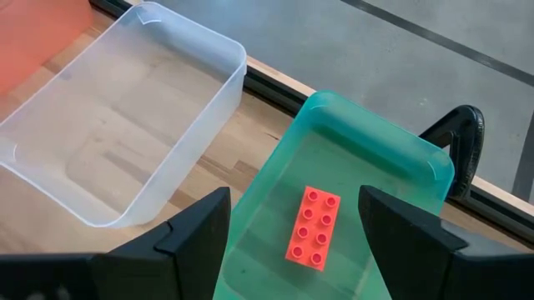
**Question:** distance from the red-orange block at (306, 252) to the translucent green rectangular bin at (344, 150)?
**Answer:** About 11.1cm.

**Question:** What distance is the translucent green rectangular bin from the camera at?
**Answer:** About 27.7cm.

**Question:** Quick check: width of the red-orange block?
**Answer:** About 3.1cm.

